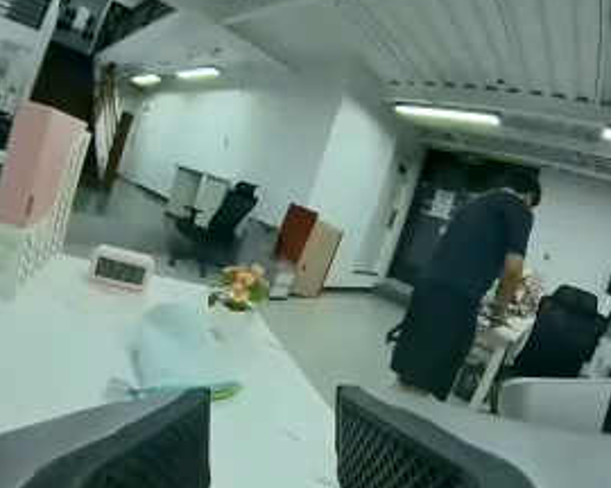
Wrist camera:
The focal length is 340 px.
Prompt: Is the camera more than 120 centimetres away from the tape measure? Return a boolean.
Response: not in view

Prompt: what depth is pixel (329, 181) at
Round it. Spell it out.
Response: three hundred eighty-two centimetres

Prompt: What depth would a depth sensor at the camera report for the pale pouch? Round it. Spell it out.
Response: forty-eight centimetres

